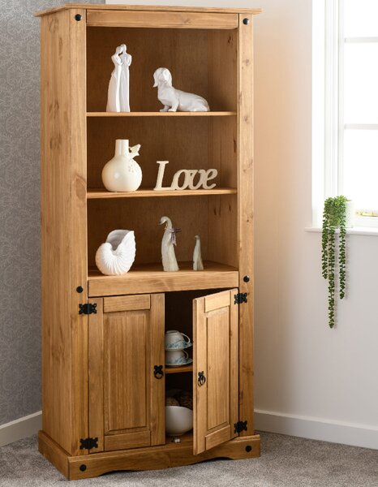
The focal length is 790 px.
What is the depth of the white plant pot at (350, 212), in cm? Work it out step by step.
Edge pixels: (350, 199), (350, 228)
Actual span ≈ 12.1 cm
Span in pixels = 228 − 199 = 29 px
Depth = focal length × actual span / span in pixels = 790 × 12.1 / 29 = 329.6 cm
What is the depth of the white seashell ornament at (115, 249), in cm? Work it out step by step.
Edge pixels: (115, 229), (115, 275)
Actual span ≈ 17.7 cm
Span in pixels = 275 − 229 = 46 px
Depth = focal length × actual span / span in pixels = 790 × 17.7 / 46 = 304.0 cm
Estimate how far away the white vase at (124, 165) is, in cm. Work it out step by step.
Edge pixels: (121, 139), (121, 192)
Actual span ≈ 20.2 cm
Span in pixels = 192 − 139 = 53 px
Depth = focal length × actual span / span in pixels = 790 × 20.2 / 53 = 301.1 cm
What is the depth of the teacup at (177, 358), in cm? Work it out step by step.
Edge pixels: (165, 358), (190, 358)
Actual span ≈ 10.1 cm
Span in pixels = 190 − 165 = 25 px
Depth = focal length × actual span / span in pixels = 790 × 10.1 / 25 = 319.2 cm
